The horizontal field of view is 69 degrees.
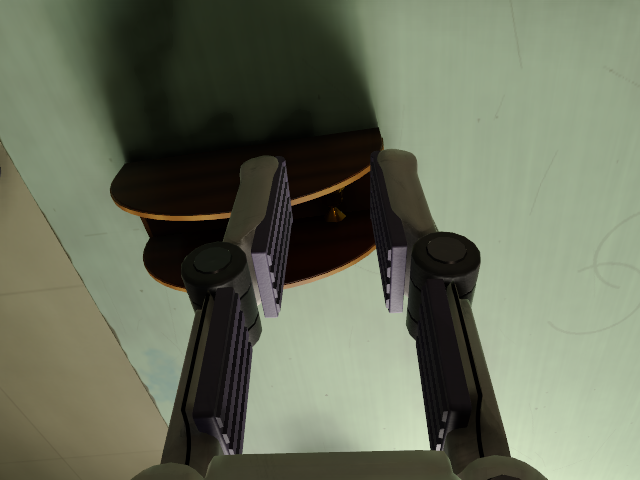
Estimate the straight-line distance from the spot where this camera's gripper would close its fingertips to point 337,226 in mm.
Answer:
115

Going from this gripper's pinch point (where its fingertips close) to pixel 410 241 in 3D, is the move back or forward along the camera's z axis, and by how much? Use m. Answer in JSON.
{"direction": "back", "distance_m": 0.023}

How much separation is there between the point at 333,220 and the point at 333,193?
0.061ft

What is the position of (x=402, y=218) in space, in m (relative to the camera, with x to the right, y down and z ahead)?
(0.020, -0.005, 0.113)

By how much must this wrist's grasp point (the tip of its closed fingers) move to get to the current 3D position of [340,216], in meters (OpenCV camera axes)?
(0.008, -0.005, 0.117)

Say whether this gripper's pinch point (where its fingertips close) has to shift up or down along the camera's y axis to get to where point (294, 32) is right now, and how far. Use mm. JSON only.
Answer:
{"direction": "up", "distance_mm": 88}

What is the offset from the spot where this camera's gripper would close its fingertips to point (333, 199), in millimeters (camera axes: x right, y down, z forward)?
(4, -14, 107)

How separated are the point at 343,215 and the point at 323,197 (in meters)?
0.018

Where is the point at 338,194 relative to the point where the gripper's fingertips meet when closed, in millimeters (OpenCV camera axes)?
(7, -16, 106)

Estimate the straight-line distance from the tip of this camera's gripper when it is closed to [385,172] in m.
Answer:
0.020

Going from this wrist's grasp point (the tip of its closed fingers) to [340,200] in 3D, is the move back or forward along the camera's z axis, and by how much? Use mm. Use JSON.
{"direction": "forward", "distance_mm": 110}

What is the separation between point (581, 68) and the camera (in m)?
0.223

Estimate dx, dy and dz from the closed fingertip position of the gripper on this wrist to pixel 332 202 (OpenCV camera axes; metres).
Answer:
(0.004, -0.012, 0.109)

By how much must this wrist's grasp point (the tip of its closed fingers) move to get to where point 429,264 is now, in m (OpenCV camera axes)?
(0.020, 0.013, -0.038)

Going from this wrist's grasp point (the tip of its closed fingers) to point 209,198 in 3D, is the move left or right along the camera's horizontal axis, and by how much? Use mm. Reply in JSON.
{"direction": "left", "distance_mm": 52}

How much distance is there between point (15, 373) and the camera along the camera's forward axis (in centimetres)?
107.3

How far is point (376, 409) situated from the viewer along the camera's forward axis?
0.385 m

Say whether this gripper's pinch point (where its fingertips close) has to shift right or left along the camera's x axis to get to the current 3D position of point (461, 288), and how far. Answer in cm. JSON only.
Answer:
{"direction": "right", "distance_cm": 2.7}

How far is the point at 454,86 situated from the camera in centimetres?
22.8
